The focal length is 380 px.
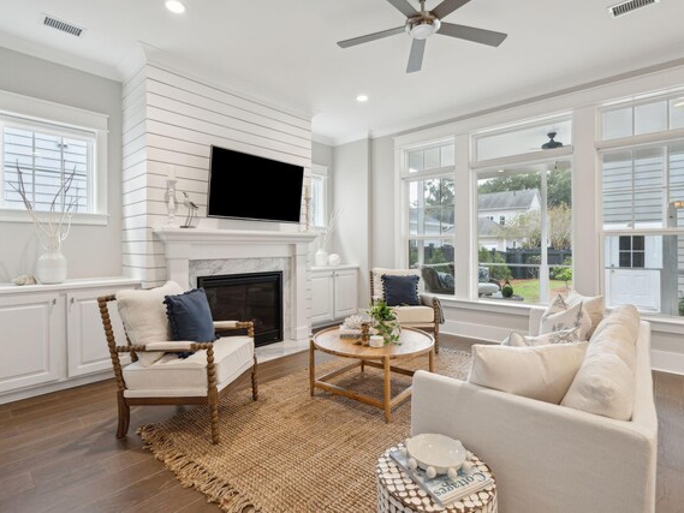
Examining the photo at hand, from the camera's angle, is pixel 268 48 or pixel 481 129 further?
pixel 481 129

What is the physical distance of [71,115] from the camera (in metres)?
3.54

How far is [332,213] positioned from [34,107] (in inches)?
157

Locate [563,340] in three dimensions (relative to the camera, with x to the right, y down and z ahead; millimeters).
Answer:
(1158, 441, 1982)

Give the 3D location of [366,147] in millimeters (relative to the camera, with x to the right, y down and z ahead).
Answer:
(380, -1723, 5976)

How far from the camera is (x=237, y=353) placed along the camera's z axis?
2.72 m

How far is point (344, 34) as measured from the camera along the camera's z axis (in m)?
3.24

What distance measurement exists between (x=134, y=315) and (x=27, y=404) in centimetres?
140

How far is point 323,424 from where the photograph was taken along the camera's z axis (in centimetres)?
257

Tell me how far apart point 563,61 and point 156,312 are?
431 cm

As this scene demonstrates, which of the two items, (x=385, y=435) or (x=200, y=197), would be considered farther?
(x=200, y=197)

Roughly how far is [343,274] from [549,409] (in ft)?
15.1

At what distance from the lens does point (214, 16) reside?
297cm

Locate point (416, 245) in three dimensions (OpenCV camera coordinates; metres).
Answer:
(1.12, -0.16, 5.70)

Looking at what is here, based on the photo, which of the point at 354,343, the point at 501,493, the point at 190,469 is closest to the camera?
the point at 501,493

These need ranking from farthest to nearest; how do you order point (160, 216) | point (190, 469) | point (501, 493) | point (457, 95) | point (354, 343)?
point (457, 95) > point (160, 216) > point (354, 343) > point (190, 469) > point (501, 493)

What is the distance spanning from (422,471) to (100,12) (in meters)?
3.74

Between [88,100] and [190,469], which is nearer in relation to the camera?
[190,469]

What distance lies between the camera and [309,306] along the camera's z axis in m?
4.86

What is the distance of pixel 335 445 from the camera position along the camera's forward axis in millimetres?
2310

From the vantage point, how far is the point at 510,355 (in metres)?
1.48

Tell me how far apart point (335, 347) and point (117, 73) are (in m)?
3.47

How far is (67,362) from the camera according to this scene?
10.4ft
